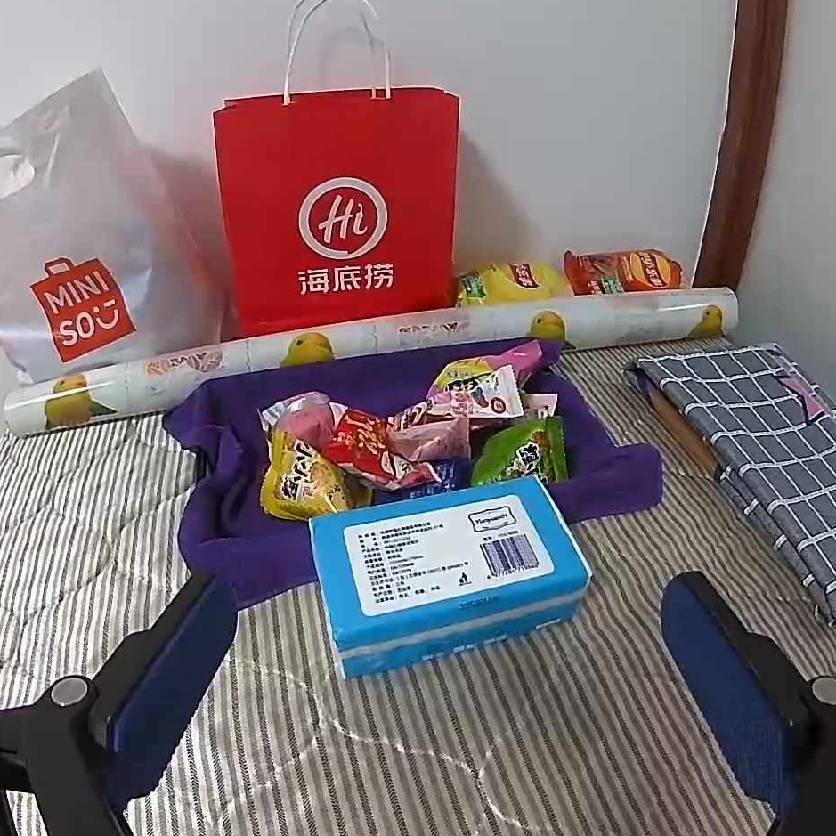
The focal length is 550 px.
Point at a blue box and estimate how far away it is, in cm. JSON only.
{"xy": [421, 578], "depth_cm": 30.3}
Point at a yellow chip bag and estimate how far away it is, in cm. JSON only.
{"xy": [303, 486], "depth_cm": 37.5}
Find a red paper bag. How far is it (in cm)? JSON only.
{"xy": [336, 184], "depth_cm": 46.6}
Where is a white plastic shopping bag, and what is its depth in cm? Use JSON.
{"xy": [80, 264], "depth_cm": 39.8}
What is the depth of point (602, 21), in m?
0.54
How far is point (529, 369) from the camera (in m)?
0.48
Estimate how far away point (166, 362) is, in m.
0.47
